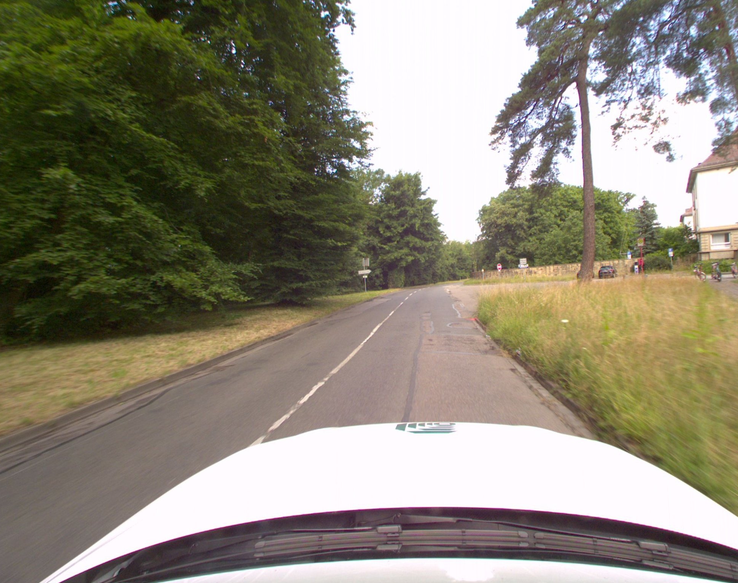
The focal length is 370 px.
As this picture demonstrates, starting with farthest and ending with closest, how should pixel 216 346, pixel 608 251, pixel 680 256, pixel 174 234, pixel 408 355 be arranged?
1. pixel 608 251
2. pixel 680 256
3. pixel 174 234
4. pixel 216 346
5. pixel 408 355

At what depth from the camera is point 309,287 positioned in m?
20.3

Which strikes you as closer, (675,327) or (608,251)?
(675,327)

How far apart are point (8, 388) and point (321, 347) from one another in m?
5.09

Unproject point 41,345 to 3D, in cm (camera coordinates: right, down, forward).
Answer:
(-892, 145, 1171)

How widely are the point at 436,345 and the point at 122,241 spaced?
9.46 meters

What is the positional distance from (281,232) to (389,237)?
39.1 meters

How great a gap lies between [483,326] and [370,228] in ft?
159

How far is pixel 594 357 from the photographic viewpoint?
153 inches

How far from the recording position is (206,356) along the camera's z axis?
9137mm

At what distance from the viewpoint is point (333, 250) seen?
2361 cm

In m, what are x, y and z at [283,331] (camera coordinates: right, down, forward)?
(-2.78, 1.34, 13.13)

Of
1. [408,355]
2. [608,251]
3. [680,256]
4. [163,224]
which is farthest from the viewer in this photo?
[608,251]

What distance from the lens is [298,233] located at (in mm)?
22584

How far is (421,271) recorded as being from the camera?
75.0 meters

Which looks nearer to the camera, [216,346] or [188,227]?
[216,346]

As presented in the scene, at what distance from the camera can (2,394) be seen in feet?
20.6

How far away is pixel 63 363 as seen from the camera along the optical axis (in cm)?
850

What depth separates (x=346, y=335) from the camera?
10.9 metres

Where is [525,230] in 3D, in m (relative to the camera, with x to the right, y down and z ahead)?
(34.19, -12.97, 75.35)

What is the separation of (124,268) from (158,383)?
241 inches

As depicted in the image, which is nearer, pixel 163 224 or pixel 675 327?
pixel 675 327

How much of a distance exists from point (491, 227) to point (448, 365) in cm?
7229
